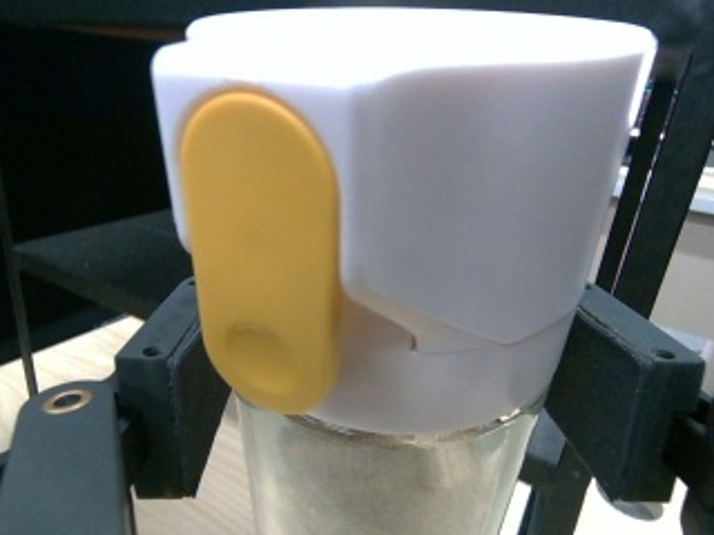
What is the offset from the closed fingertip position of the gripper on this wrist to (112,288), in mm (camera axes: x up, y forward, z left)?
(-5, 149, 139)

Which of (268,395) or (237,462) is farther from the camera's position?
(237,462)

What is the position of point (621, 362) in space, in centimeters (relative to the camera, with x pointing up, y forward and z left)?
(-1.4, 7.5, -4.0)

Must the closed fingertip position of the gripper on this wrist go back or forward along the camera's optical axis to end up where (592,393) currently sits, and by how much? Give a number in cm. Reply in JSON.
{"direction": "back", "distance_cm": 3.1}

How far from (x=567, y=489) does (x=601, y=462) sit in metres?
0.12

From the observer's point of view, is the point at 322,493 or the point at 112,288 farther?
the point at 112,288

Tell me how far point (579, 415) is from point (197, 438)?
6.5 cm

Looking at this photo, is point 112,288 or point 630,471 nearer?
point 630,471

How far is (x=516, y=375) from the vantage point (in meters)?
0.07

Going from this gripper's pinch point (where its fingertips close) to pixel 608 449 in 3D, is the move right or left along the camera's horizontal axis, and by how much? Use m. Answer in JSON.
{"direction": "right", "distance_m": 0.036}

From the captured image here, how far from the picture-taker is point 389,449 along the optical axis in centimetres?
7.0

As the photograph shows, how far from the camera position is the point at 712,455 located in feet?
0.21

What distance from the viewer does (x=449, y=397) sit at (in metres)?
0.07

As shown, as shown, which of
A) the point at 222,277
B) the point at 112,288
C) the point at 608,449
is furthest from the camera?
the point at 112,288

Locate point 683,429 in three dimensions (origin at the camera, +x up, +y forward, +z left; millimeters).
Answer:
(-23, 71, -47)

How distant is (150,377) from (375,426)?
3.3 cm

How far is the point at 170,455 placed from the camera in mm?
71

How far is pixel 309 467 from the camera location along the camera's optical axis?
74 mm

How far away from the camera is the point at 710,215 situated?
1193mm

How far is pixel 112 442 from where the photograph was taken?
2.25 inches

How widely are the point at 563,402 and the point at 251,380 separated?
59 mm

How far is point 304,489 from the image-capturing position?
3.03 inches

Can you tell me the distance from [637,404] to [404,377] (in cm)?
3.6

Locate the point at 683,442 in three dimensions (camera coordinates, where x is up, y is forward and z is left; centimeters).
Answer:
(-2.5, 7.1, -4.7)

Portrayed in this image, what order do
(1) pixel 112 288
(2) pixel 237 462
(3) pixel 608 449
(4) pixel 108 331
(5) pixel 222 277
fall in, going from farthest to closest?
(4) pixel 108 331 → (2) pixel 237 462 → (1) pixel 112 288 → (3) pixel 608 449 → (5) pixel 222 277

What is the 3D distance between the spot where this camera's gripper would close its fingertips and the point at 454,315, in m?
0.05
